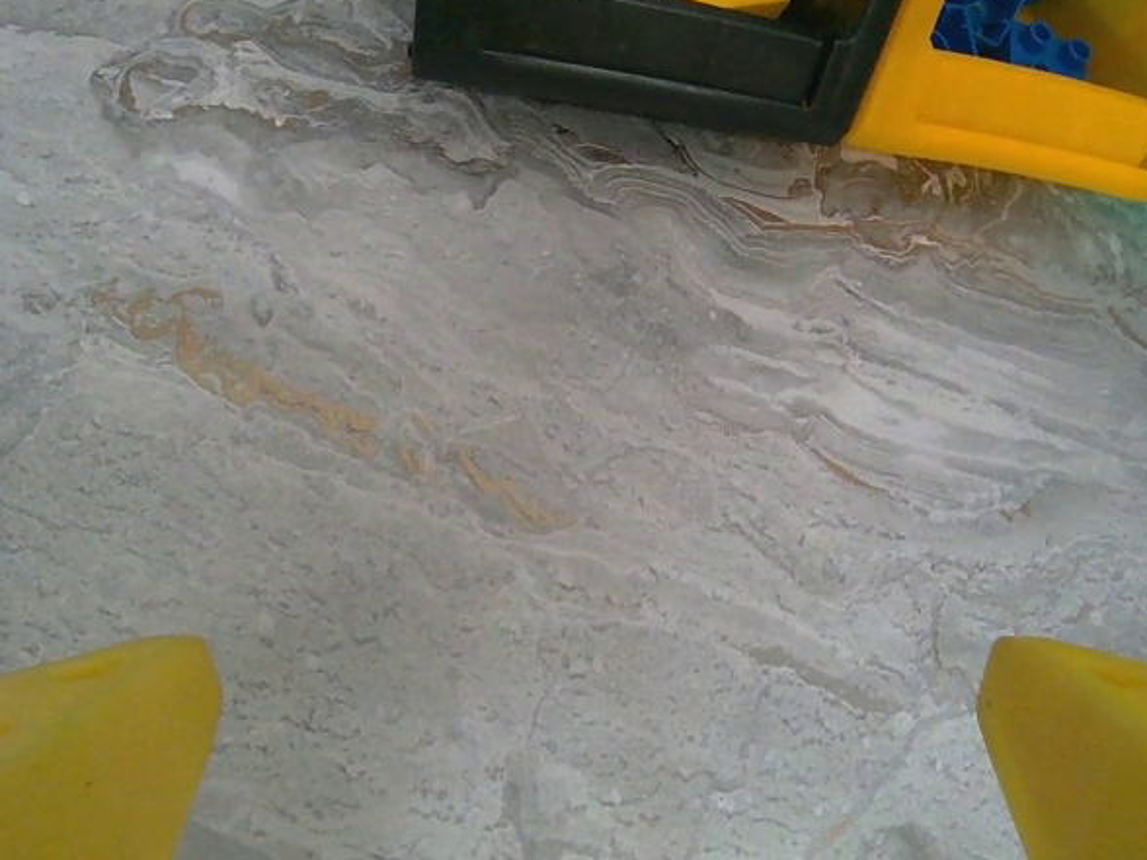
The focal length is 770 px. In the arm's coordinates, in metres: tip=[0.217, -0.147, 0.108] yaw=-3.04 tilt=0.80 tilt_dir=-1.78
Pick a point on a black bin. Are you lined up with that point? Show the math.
Black bin: pixel (617, 51)
Spot straight below the gripper: (478, 659)
Offset right in the picture ≈ 0.021 m
Offset up in the picture ≈ 0.143 m
Picture right, in the arm's axes = (cos(yaw), sin(yaw)) = (cos(-3.04), sin(-3.04)) = (-0.995, -0.101)
Picture up, in the arm's axes = (-sin(yaw), cos(yaw)) = (0.101, -0.995)
Move = offset right * picture right + offset up * picture up = 0.021 * (-0.995, -0.101) + 0.143 * (0.101, -0.995) = (-0.006, -0.144) m
Goal = tip + move = (0.217, -0.147) + (-0.006, -0.144) = (0.211, -0.291) m
Length of the move = sqrt((-0.006)^2 + (-0.144)^2) = 0.144 m
Lined up (within 0.02 m)? 0.144 >= 0.02, so no
